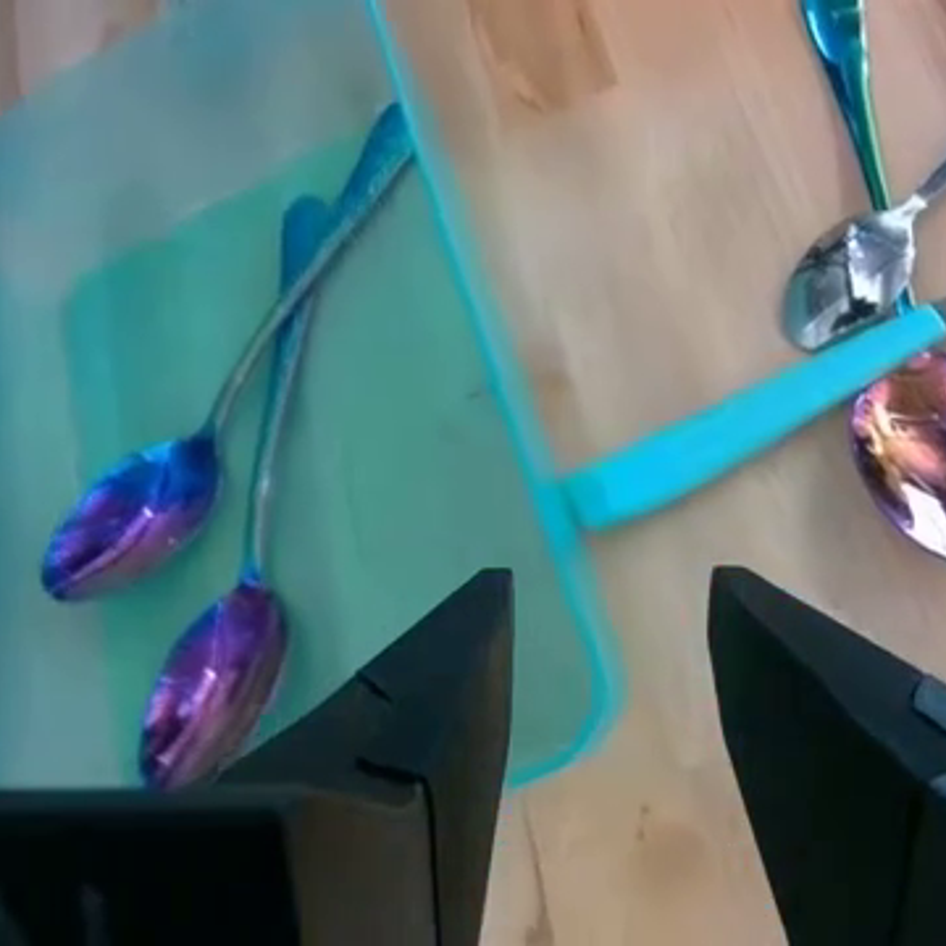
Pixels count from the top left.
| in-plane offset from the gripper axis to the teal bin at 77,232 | Left 0.194 m, then up 0.026 m. |
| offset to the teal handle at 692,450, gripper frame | Right 0.027 m, then down 0.022 m, then forward 0.127 m. |
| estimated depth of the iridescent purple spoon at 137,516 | 0.271 m. |
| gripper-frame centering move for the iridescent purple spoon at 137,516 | Left 0.142 m, then down 0.053 m. |
